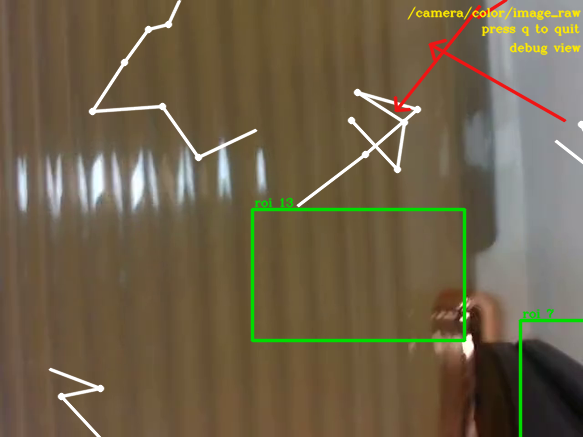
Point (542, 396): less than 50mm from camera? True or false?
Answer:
False.
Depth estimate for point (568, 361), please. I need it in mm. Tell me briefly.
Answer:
About 107mm from the camera.
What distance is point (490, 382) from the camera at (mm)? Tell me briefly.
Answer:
Maybe 109mm.
